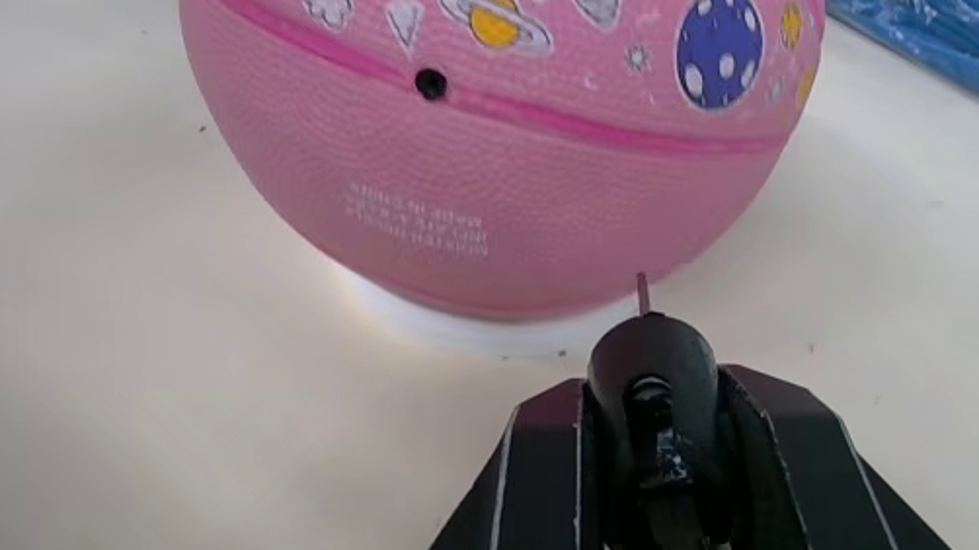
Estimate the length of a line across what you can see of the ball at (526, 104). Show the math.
Actual size ≈ 14.1 cm
Edge pixels: (207, 104), (804, 104)
Size in the image = 804 - 207 = 597 px
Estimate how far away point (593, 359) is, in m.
0.10
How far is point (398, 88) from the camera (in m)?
0.15
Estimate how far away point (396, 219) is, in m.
0.17
